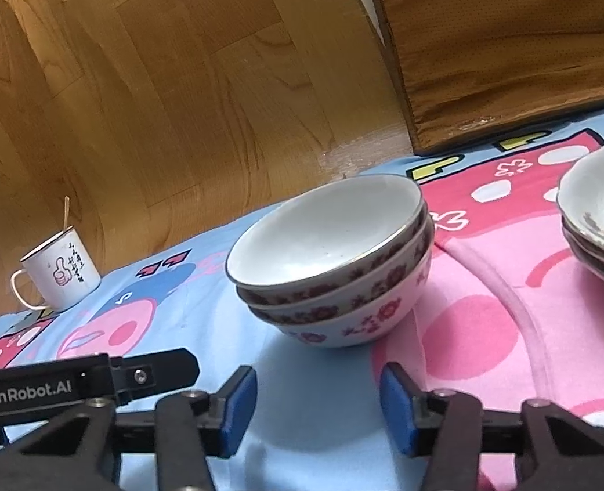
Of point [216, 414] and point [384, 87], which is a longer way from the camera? point [384, 87]
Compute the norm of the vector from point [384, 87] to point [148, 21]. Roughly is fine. about 295 millimeters
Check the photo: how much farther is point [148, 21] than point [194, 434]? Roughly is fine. about 379 millimeters
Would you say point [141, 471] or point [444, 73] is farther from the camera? point [444, 73]
